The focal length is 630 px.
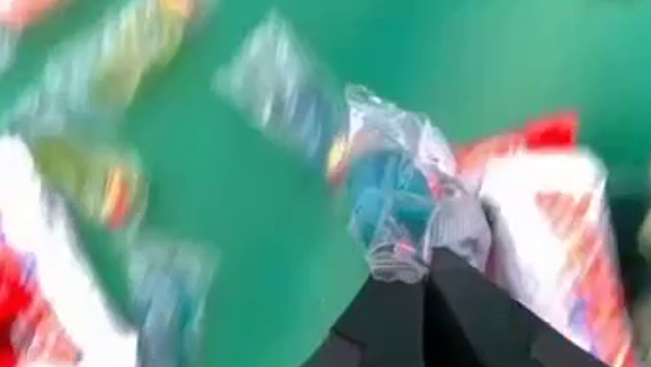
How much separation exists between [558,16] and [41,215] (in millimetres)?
242

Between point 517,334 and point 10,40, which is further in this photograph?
point 10,40

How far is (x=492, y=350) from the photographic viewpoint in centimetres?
6.8

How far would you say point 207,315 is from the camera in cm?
25.9

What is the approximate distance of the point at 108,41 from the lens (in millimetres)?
261

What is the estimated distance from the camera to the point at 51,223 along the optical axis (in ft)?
0.79

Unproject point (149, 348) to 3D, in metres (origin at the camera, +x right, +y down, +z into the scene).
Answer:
(-0.069, 0.064, 0.250)

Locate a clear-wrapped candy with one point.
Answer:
(392, 192)

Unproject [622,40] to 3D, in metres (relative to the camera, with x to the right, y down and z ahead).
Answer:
(0.144, -0.069, 0.297)

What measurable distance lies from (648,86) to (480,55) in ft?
0.28

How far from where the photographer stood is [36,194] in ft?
0.79

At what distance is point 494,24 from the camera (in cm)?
29.1

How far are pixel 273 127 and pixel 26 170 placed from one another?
0.318 ft

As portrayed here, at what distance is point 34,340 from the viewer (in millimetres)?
231

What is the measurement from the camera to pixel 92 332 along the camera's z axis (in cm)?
23.5

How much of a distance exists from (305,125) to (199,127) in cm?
4.4

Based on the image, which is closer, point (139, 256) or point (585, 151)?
point (139, 256)

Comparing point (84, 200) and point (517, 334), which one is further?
point (84, 200)
